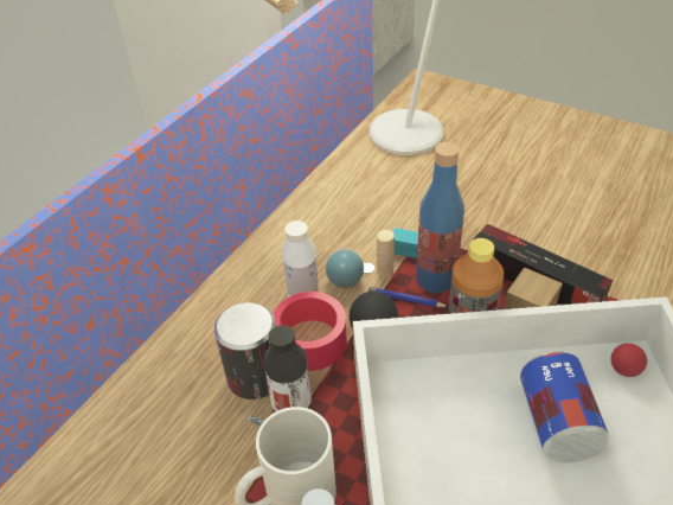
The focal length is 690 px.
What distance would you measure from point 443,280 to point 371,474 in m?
0.35

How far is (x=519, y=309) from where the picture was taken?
875 mm

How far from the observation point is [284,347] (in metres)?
0.77

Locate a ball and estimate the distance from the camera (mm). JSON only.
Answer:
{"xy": [345, 268], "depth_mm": 979}

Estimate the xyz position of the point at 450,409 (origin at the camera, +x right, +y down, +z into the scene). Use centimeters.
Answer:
(14.2, 19.5, 85.8)

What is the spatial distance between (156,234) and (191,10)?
3.027 feet

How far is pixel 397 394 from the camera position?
0.88 metres

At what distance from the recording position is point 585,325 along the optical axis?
89.2 cm

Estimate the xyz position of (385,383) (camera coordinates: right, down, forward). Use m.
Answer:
(0.063, 0.168, 0.890)

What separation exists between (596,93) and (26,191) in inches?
79.95

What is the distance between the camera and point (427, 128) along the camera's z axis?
4.180 feet

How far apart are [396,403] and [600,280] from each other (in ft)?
1.08

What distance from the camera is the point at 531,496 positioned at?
2.535 feet

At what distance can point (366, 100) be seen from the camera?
156.9 centimetres

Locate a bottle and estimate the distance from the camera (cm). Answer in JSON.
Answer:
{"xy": [287, 370], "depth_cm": 78.6}

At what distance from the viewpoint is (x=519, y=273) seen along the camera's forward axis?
991mm

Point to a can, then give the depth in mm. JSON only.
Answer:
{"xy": [563, 407], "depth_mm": 771}

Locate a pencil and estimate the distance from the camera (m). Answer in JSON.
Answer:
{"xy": [409, 298], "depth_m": 0.986}
